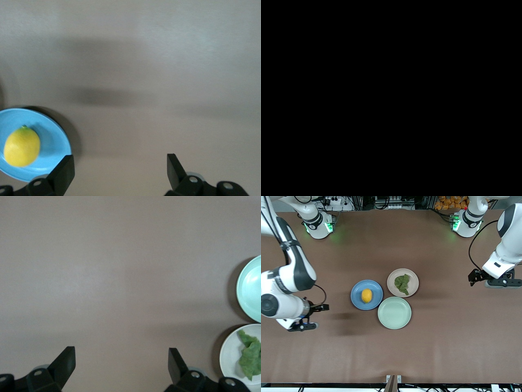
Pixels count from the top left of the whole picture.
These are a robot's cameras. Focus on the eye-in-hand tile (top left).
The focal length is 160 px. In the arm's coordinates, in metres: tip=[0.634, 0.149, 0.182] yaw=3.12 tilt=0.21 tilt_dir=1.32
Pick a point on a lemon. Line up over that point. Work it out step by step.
Lemon: at (22, 146)
Spot straight below the gripper: (129, 98)
Offset right in the picture ≈ -0.216 m
Offset up in the picture ≈ -0.082 m
Picture right, in the arm's axes = (cos(yaw), sin(yaw)) = (cos(3.12), sin(3.12)) = (-1.000, 0.022)
Picture up, in the arm's axes = (-sin(yaw), cos(yaw)) = (-0.022, -1.000)
Move = offset right × picture right + offset up × picture up = -0.216 × (-1.000, 0.022) + (-0.082) × (-0.022, -1.000) = (0.218, 0.077) m
Goal = tip + move = (0.634, 0.149) + (0.218, 0.077) = (0.852, 0.226) m
Length of the move = √(0.218² + 0.077²) = 0.231 m
Lined up to begin with (within 0.02 m)? 0.231 ≥ 0.02, so no
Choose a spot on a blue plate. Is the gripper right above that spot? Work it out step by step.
Blue plate: at (55, 137)
Spot straight below the gripper: (129, 98)
Offset right in the picture ≈ -0.172 m
Offset up in the picture ≈ -0.090 m
Picture right, in the arm's axes = (cos(yaw), sin(yaw)) = (cos(3.12), sin(3.12)) = (-1.000, 0.022)
Picture up, in the arm's axes = (-sin(yaw), cos(yaw)) = (-0.022, -1.000)
Move = offset right × picture right + offset up × picture up = -0.172 × (-1.000, 0.022) + (-0.090) × (-0.022, -1.000) = (0.174, 0.086) m
Goal = tip + move = (0.634, 0.149) + (0.174, 0.086) = (0.808, 0.235) m
Length of the move = √(0.174² + 0.086²) = 0.194 m
Lined up (within 0.02 m)? 0.194 ≥ 0.02, so no
